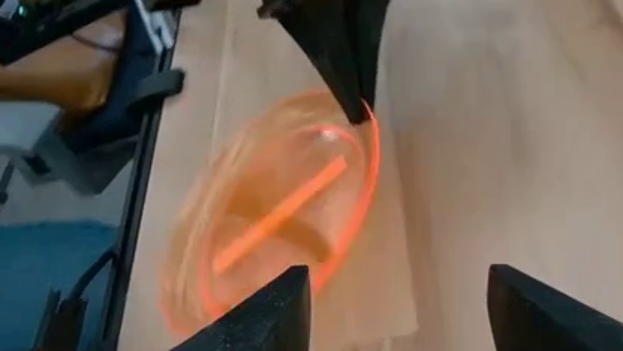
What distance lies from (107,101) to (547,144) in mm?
957

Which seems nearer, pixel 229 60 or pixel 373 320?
pixel 373 320

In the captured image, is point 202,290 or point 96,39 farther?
point 96,39

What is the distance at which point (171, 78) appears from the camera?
42.4 cm

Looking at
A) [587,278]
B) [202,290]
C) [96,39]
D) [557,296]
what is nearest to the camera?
[557,296]

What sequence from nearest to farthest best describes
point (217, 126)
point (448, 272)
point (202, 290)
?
point (448, 272)
point (202, 290)
point (217, 126)

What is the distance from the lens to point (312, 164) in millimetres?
300

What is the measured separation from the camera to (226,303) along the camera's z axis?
279 mm

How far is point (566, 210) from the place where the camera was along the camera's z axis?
0.704 feet

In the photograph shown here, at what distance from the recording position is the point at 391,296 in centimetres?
23.5

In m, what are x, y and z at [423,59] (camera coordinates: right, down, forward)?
(0.072, -0.074, 0.308)

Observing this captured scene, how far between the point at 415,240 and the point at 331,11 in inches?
4.84

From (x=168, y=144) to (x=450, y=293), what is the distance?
253mm

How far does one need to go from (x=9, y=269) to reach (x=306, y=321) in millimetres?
429

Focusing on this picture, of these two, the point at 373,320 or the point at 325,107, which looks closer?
the point at 373,320

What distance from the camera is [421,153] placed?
0.271 meters

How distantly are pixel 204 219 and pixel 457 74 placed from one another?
7.02 inches

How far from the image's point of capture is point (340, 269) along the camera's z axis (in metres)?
0.257

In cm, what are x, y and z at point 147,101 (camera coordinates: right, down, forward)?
(-13.6, -6.2, 42.7)

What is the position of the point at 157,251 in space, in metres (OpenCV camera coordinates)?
(-0.101, 0.051, 0.332)

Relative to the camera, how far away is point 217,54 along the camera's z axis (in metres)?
0.422

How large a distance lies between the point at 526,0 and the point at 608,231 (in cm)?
16.1

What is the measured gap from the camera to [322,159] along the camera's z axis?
0.977 feet
